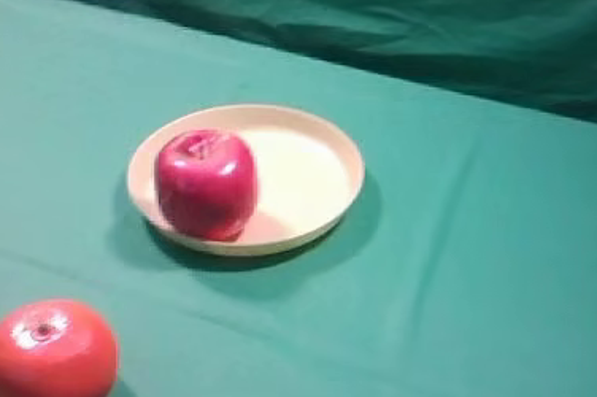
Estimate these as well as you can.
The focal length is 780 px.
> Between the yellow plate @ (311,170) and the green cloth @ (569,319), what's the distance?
24.0 centimetres
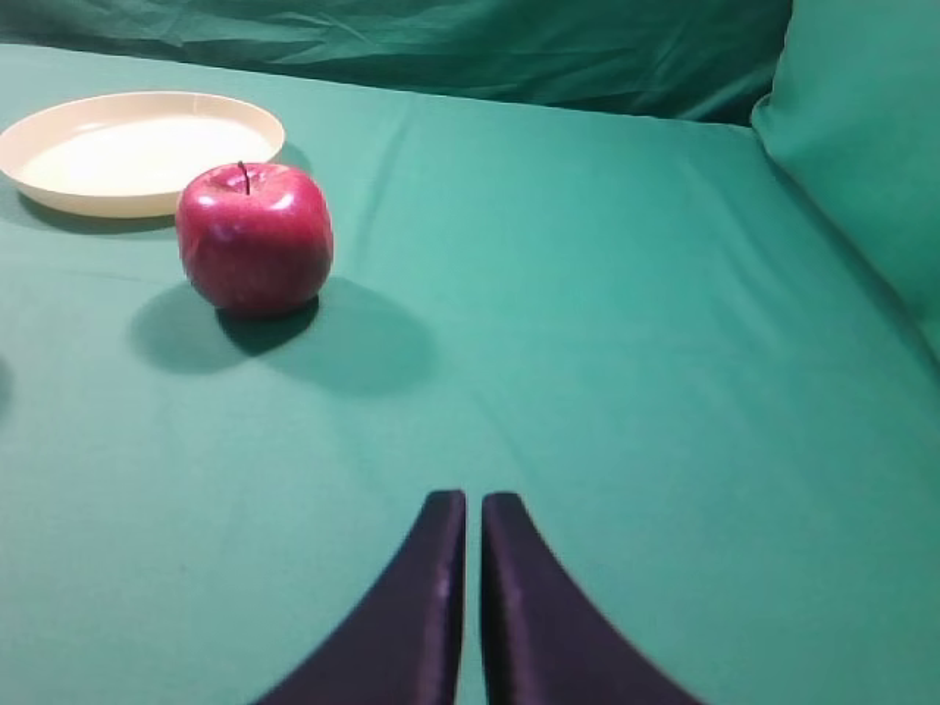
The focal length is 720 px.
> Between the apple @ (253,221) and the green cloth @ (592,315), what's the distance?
18.8 centimetres
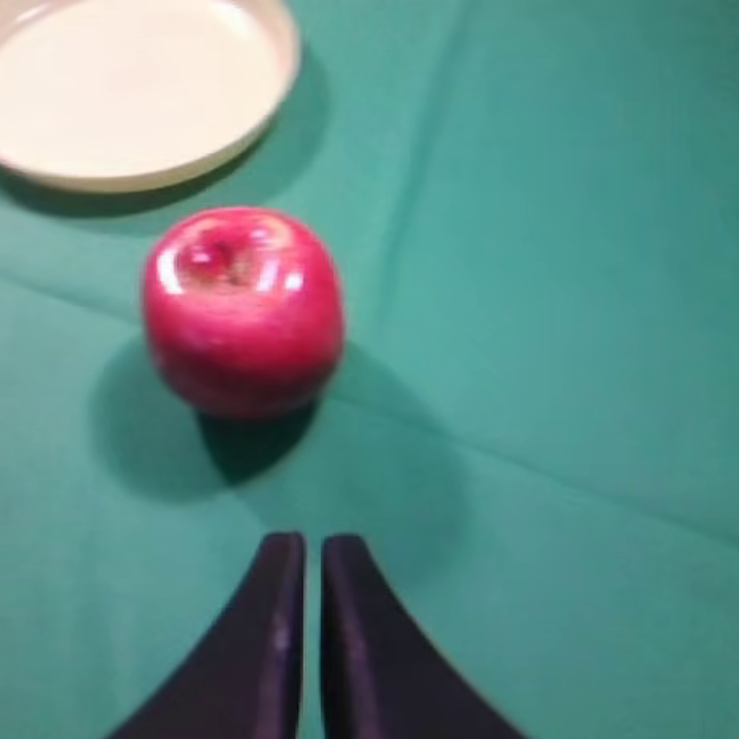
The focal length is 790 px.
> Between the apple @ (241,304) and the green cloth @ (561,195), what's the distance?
19.3 centimetres
